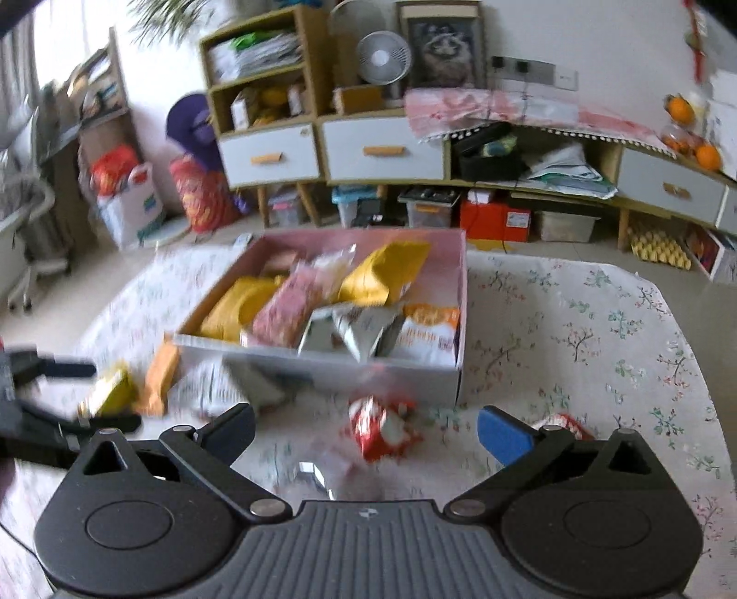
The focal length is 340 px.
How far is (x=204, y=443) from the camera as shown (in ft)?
0.281

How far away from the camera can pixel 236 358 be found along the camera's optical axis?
0.263m

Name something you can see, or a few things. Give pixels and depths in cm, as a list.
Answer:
- box [415,373]: 22.4 cm
- red packet [383,426]: 19.9 cm

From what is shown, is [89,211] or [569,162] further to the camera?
[89,211]

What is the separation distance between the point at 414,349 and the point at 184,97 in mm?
1335

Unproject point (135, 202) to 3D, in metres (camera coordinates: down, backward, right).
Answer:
(-0.580, -1.265, -1.111)

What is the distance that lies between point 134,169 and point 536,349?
5.596 feet

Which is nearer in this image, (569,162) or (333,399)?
(333,399)

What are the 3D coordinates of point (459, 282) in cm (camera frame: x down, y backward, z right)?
(-4.5, -34.6, 9.2)

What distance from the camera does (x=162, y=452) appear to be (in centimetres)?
7.3

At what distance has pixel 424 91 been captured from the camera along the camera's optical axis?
2.787 ft

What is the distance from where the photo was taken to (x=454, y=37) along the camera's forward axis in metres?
0.799

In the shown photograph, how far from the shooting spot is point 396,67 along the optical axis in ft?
2.697

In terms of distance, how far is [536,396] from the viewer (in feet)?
0.801

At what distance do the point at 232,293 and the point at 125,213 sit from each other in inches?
58.03

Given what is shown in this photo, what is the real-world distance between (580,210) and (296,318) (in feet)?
3.311

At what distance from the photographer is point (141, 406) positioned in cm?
26.9

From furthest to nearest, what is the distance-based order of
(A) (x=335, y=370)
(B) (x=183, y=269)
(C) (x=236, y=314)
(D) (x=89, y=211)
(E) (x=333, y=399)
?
(D) (x=89, y=211) > (B) (x=183, y=269) > (C) (x=236, y=314) > (E) (x=333, y=399) > (A) (x=335, y=370)
